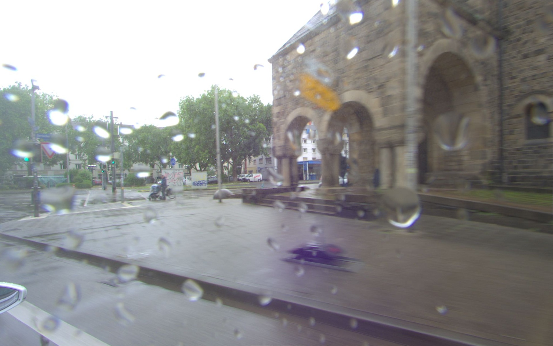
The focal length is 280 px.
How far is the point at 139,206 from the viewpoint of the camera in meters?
14.2

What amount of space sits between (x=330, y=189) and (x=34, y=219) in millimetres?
11775

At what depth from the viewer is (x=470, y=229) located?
6.19 meters

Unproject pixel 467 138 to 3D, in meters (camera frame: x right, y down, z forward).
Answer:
(7.85, -1.59, 11.64)

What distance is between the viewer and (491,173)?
11.2 meters

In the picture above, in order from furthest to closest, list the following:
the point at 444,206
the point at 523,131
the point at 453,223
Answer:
the point at 523,131
the point at 444,206
the point at 453,223

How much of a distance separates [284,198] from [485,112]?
863cm

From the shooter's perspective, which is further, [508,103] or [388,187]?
[508,103]

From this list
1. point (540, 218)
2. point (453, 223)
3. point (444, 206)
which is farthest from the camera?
point (444, 206)

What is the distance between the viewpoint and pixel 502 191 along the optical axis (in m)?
10.7

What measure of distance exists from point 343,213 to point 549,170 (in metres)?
9.17

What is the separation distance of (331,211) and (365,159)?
8.24 meters

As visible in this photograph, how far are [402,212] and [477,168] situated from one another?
230 inches

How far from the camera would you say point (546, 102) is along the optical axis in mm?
10900

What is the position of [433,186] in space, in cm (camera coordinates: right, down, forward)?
(708, 34, 1276)

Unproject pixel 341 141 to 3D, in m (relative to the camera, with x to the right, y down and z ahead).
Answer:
(2.59, -1.43, 11.31)

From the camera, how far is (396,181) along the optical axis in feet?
28.0

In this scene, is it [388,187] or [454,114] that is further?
[454,114]

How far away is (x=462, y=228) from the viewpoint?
6.24 metres

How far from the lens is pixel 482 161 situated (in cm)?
1123

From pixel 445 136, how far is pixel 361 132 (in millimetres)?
4596

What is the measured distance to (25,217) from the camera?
12296mm

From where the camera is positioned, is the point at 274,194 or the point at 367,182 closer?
the point at 274,194
